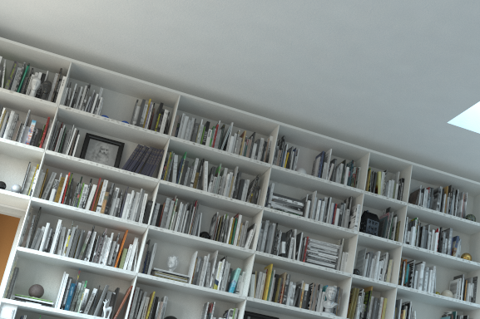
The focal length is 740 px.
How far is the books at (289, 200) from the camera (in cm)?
622.1
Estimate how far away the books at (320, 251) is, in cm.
622.0
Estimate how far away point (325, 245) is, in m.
6.233
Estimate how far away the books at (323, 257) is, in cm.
620.7
